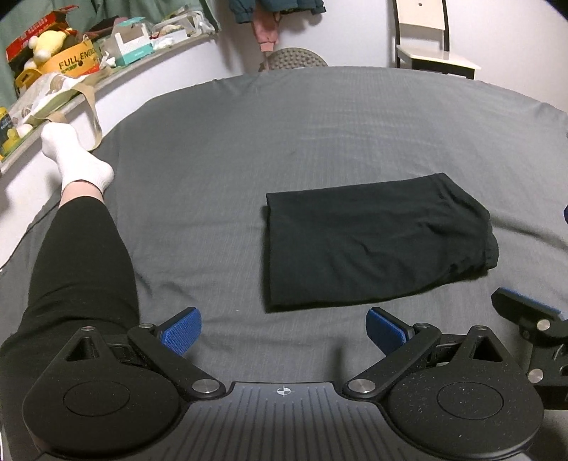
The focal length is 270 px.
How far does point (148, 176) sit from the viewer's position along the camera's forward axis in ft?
1.203

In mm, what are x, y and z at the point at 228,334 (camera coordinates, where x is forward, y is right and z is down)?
(198, -42, 70)

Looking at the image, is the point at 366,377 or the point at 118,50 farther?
the point at 118,50

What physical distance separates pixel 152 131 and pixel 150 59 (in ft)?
1.554

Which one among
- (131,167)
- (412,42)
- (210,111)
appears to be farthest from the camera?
(412,42)

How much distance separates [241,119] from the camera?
0.433m

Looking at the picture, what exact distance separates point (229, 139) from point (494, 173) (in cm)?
39.7

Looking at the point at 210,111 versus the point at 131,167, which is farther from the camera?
the point at 210,111

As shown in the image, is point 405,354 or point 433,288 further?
point 433,288

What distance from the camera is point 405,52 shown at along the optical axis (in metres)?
1.003

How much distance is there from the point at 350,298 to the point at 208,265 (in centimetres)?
13.2

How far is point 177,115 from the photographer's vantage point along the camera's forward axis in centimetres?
52.1

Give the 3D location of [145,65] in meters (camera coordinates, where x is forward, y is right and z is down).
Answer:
(0.672, -0.478, -0.636)

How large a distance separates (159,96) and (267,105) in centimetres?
49.5

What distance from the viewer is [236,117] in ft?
1.458

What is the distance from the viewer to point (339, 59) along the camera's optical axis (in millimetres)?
1413

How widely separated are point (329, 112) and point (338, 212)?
0.246 m

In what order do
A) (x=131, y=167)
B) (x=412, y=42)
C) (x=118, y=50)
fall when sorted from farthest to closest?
(x=412, y=42)
(x=118, y=50)
(x=131, y=167)

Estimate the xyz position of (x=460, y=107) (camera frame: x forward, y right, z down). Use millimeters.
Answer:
(386, 358, -280)

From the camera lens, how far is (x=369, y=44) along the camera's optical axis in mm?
1277

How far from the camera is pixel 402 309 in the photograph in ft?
0.604

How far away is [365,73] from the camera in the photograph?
0.528 metres

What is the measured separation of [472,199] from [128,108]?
898mm
